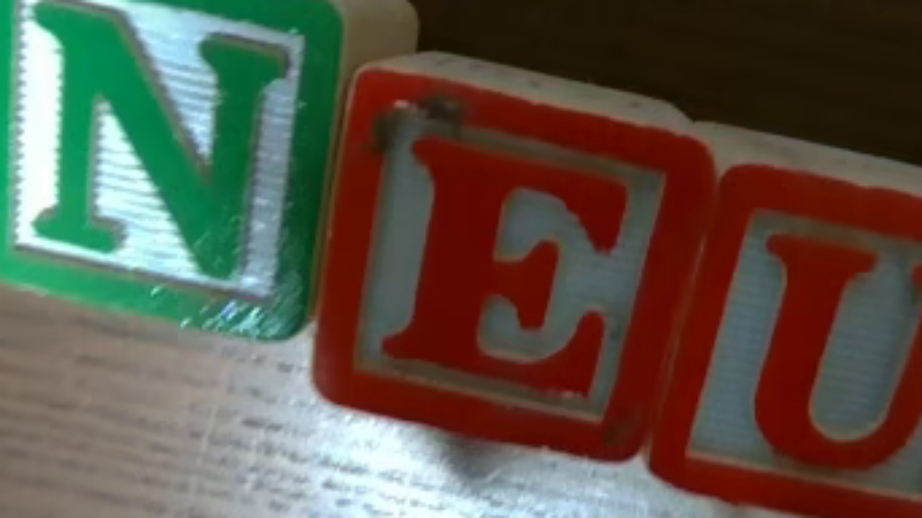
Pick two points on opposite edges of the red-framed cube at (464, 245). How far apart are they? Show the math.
Actual size ≈ 2.9 cm
Opposite edges: (332, 215), (684, 295)
Size in pixels = √((684 − 332)² + (295 − 215)²) = 361 px
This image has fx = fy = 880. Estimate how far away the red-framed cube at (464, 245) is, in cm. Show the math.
Depth = focal length × actual size / size in pixels = 880 × 2.9 / 361 = 7.1 cm
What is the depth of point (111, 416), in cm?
11.3
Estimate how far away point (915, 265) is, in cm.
7.1
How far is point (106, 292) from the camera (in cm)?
7.3
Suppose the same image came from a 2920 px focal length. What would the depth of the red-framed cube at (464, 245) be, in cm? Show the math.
Depth = focal length × actual size / size in pixels = 2920 × 2.9 / 361 = 23.5 cm
